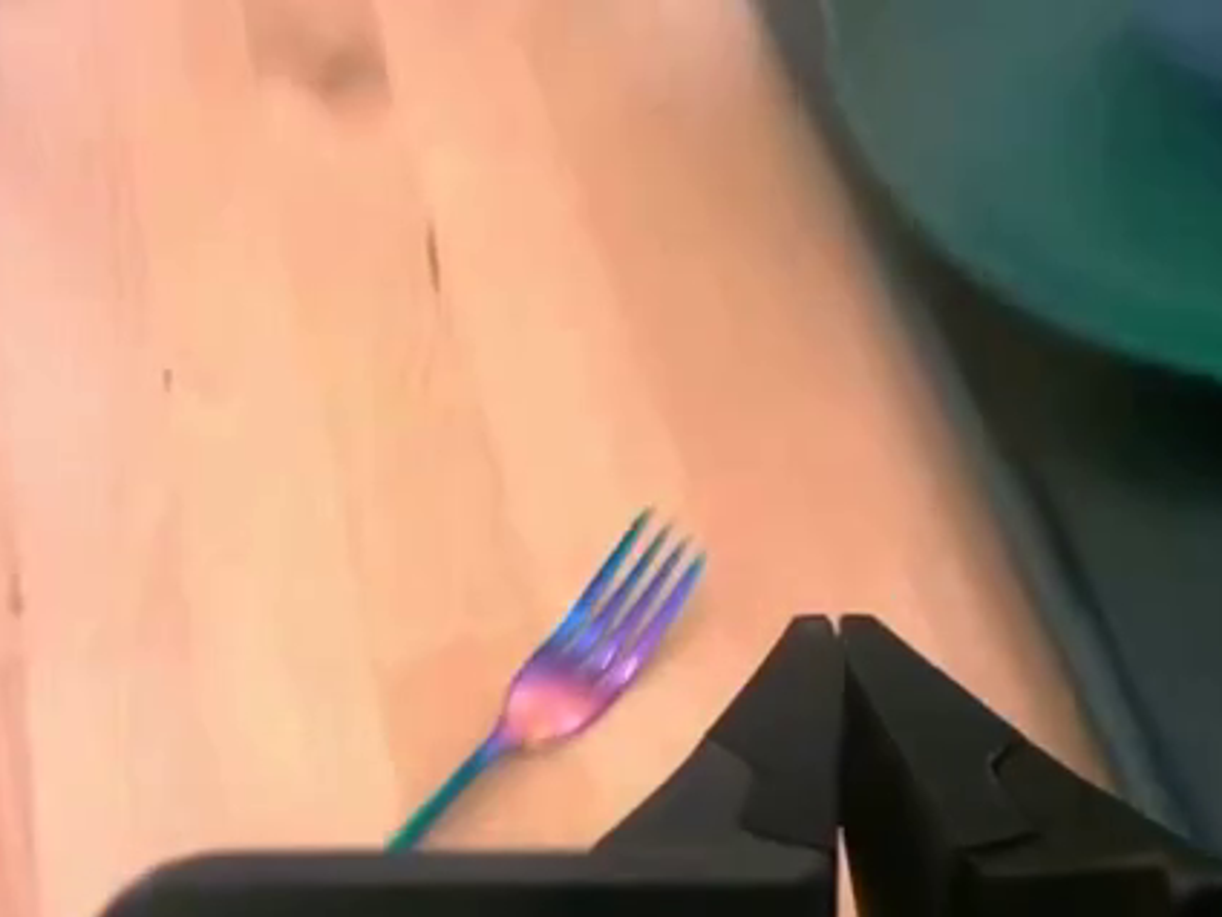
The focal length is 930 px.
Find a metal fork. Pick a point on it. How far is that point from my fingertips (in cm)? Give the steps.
Where the fingertips would meet: pixel (839, 675), depth ≈ 10.9 cm
Metal fork: pixel (569, 681), depth ≈ 23.4 cm
Forward = object depth - fingertip depth = 23.4 - 10.9 = 12.5 cm
Right of the fingertips ≈ -5.6 cm
Down from the fingertips ≈ 2.3 cm
Total distance = √(forward² + right² + down²) = √(12.5² + (-5.6)² + 2.3²) = 13.9 cm
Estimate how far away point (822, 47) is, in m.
0.277
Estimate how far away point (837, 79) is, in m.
0.245
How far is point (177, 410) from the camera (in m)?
0.273
